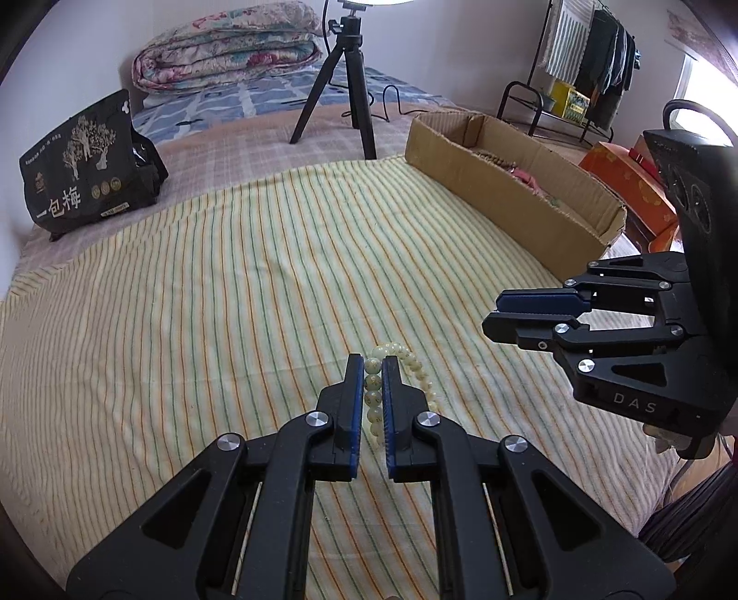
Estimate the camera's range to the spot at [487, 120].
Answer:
355 mm
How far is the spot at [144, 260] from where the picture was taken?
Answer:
199 mm
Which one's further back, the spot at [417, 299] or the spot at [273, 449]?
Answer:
The spot at [417, 299]
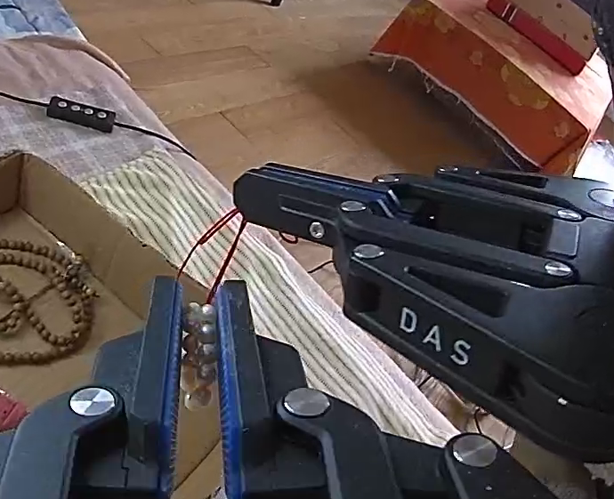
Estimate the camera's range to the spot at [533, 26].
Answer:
1637 mm
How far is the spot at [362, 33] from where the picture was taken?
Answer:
1871 mm
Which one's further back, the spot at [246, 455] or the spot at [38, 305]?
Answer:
The spot at [38, 305]
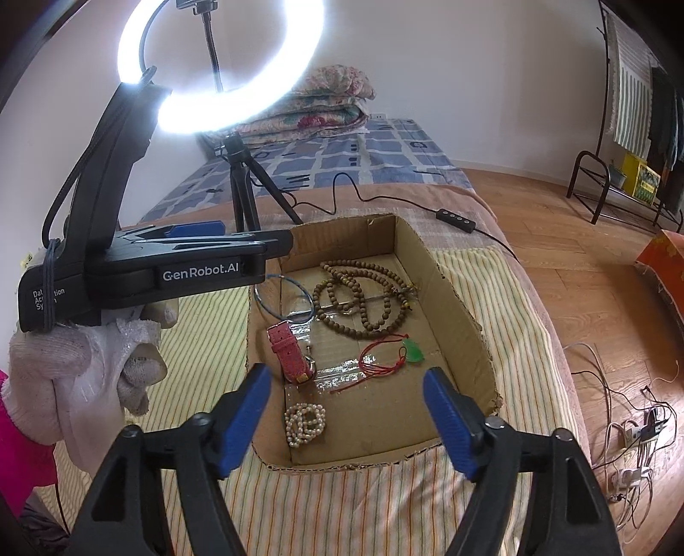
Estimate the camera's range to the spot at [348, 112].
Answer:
882 mm
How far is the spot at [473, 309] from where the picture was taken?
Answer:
273 mm
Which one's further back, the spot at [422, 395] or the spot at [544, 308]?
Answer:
The spot at [544, 308]
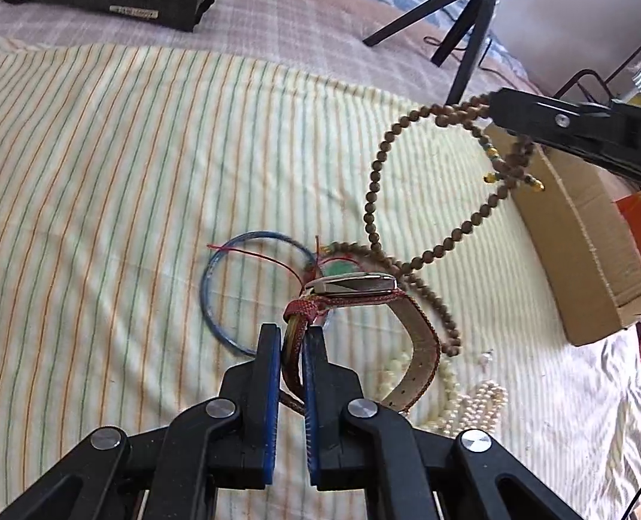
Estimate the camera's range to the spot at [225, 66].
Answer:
255 mm
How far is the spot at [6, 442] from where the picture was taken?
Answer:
107 mm
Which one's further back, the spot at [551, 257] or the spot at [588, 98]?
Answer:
The spot at [588, 98]
